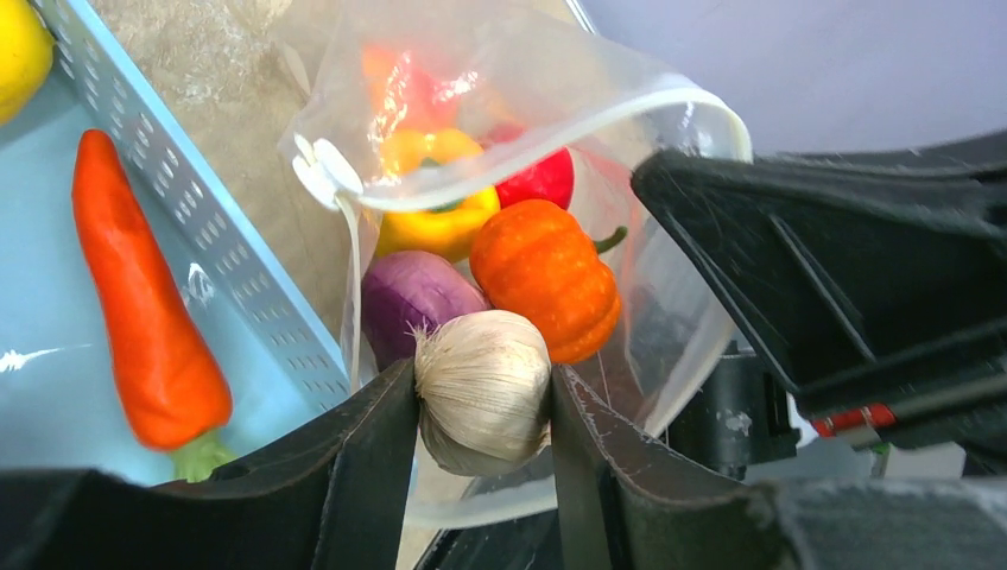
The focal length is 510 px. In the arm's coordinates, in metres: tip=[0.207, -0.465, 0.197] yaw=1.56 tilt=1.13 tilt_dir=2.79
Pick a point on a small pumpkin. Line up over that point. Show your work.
Small pumpkin: at (539, 272)
Where the gripper would land: (485, 371)
Gap right in the image ~ 0.061 m
Gap up in the image ~ 0.046 m
Image right, in the arm's axes = (cos(yaw), sin(yaw)) = (cos(1.56), sin(1.56)) = (0.011, 1.000)
Image up, in the arm's axes = (-sin(yaw), cos(yaw)) = (-1.000, 0.011)
Move = gap right * image right + gap up * image up = 0.061 * (0.011, 1.000) + 0.046 * (-1.000, 0.011) = (-0.045, 0.062) m
Goal = tip + move = (0.207, -0.465) + (-0.045, 0.062) = (0.162, -0.403) m
Length of the move = sqrt((-0.045)**2 + 0.062**2) = 0.077 m
Lined up before the move (within 0.02 m)? 0.077 >= 0.02, so no
